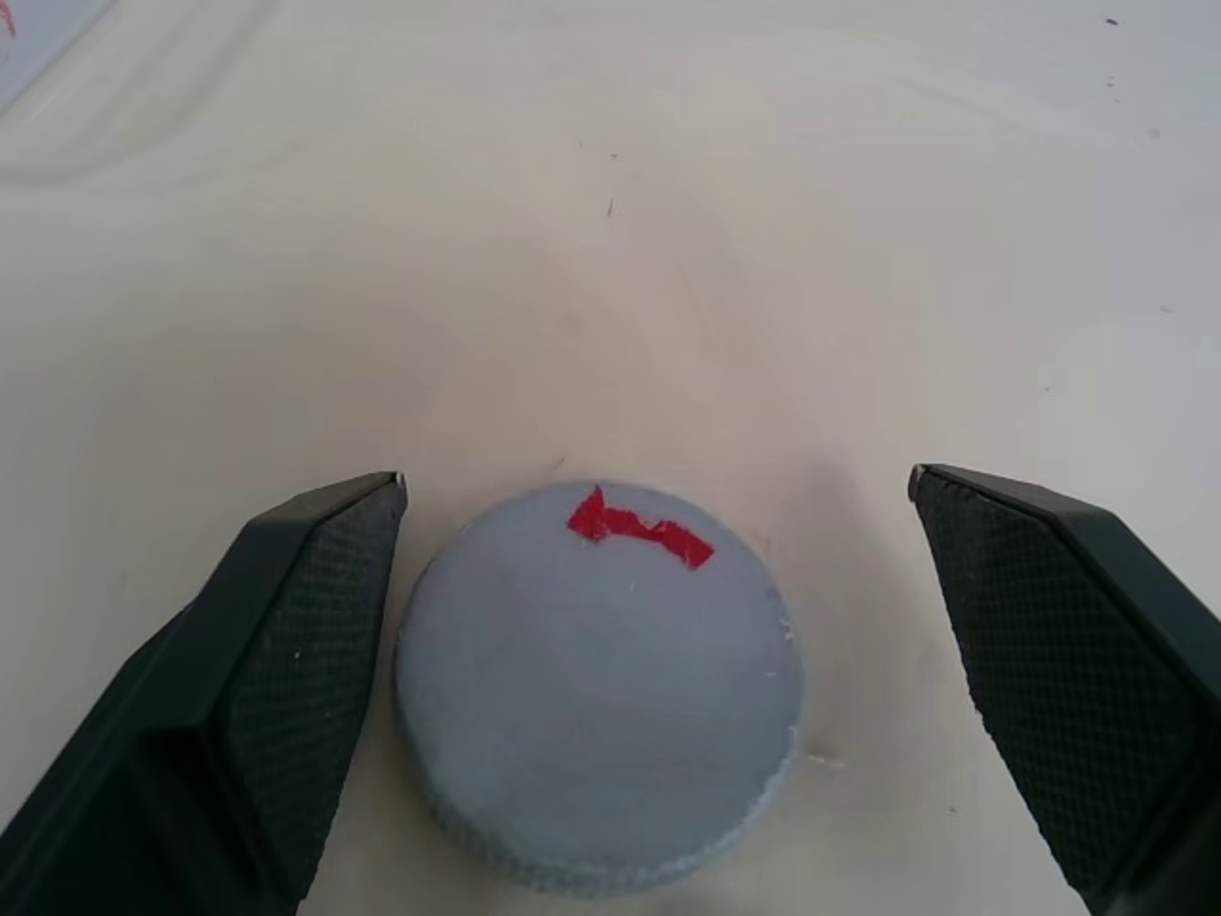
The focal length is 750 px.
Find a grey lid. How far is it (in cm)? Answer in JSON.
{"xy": [601, 689], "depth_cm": 8.2}
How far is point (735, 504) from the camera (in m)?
0.120
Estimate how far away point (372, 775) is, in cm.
8.8
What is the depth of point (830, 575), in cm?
10.9
